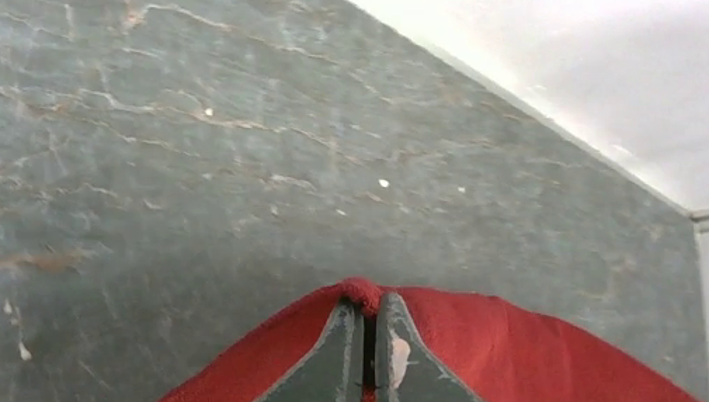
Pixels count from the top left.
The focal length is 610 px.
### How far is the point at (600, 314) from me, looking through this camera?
26.6 inches

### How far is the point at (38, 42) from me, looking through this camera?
14.1 inches

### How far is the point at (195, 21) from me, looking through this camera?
16.8 inches

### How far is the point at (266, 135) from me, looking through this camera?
17.4 inches

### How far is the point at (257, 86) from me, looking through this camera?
17.6 inches

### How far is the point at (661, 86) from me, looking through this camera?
25.4 inches

